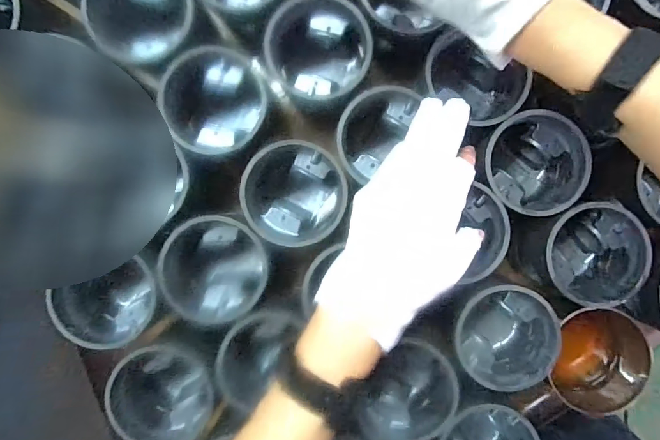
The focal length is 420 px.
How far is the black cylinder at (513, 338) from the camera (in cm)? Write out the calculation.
Opposite edges: (507, 285), (507, 393)
Real size ≈ 9.9 cm
Size in pixels = 393 − 285 = 108 px
Depth = focal length × real size ÷ size in pixels = 420 × 9.9 ÷ 108 = 38.5 cm
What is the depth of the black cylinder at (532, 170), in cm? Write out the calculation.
Opposite edges: (484, 163), (592, 163)
Real size ≈ 10.1 cm
Size in pixels = 592 − 484 = 108 px
Depth = focal length × real size ÷ size in pixels = 420 × 10.1 ÷ 108 = 39.3 cm
